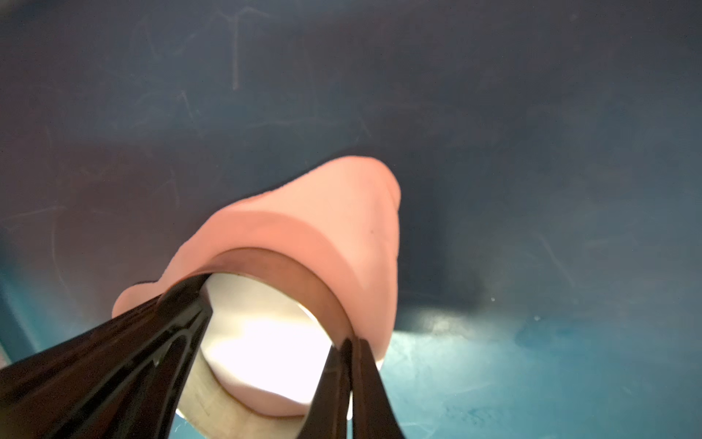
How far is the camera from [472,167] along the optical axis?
0.260 feet

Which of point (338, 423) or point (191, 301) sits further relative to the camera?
point (191, 301)

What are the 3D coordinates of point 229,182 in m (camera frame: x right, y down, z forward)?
(-0.046, -0.012, 0.097)

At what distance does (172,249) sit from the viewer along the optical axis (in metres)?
0.110

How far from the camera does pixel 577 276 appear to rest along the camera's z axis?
0.082 m

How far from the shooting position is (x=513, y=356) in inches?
3.68

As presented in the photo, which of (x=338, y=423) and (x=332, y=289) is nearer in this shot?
(x=338, y=423)

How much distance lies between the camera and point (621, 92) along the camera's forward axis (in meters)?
0.067

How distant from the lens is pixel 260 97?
8.6 centimetres

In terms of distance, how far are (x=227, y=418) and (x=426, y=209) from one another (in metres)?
0.128

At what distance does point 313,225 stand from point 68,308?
0.156 m

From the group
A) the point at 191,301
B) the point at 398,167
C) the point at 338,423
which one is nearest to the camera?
the point at 338,423

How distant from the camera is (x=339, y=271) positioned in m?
0.092

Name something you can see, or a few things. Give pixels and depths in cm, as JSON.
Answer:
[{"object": "dough", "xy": [322, 228], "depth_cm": 9.1}, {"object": "tray", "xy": [532, 151], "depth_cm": 7.5}]

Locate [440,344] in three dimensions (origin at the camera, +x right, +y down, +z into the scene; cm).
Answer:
(3.7, 4.8, 9.8)

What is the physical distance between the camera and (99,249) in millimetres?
119

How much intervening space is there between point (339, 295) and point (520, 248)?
0.212 feet
